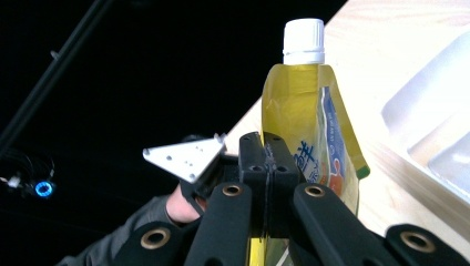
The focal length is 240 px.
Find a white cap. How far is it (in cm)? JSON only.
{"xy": [304, 50], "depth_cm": 13.5}
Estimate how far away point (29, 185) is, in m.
1.046
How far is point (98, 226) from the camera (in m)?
1.256
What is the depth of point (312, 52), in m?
0.135
